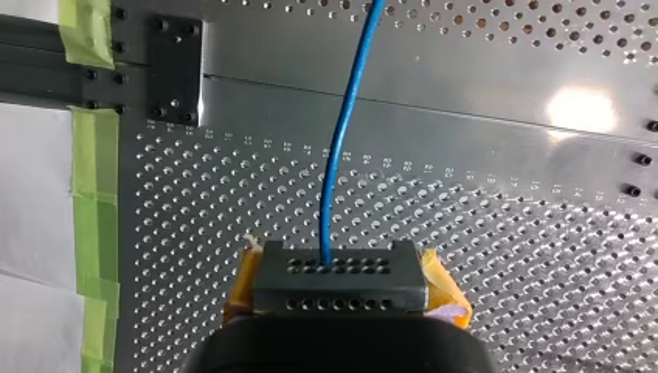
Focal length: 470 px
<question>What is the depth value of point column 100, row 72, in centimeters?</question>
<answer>Seen from the camera, point column 100, row 72 lies at a depth of 46.3 cm.</answer>
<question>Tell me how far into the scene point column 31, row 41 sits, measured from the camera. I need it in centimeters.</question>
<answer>Point column 31, row 41 lies at roughly 46.4 cm from the camera.</answer>
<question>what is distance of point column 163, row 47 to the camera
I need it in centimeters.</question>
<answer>The image puts point column 163, row 47 at a depth of 44.5 cm.</answer>
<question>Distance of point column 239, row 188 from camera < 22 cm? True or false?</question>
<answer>False.</answer>
